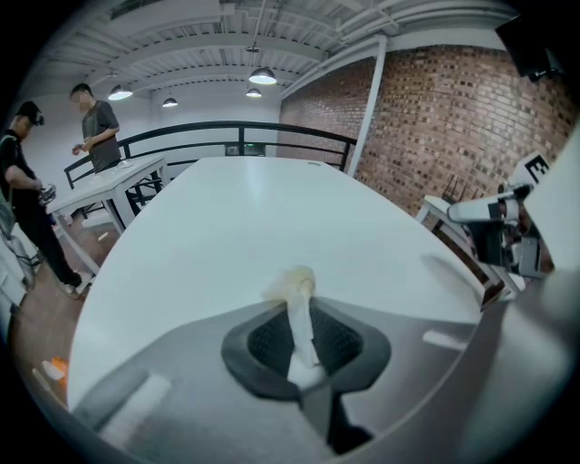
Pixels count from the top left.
1. Under 100 inches from the camera, the surface at x=256, y=115?
Nope
2. Need depth of the surface at x=361, y=207 from the camera. Round it.
11 inches
3. Tell me the distance from the camera to the surface at x=286, y=181. Round it.
14 inches
4. Please report how much more distance separates the camera from the surface at x=378, y=140 than from the surface at x=326, y=199. Round it.
41 inches
